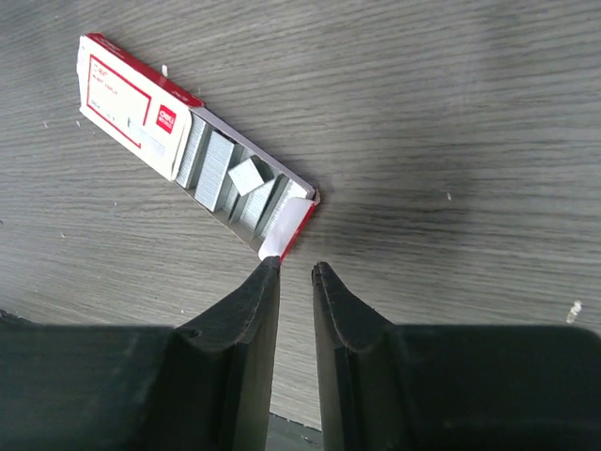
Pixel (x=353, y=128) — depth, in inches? ~5 in
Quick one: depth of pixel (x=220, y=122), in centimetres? ~15 cm
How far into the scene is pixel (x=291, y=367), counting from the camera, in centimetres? ~19 cm
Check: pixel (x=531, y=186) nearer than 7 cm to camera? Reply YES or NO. NO
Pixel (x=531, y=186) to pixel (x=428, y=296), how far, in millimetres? ~53 mm
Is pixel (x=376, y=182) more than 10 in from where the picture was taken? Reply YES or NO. NO
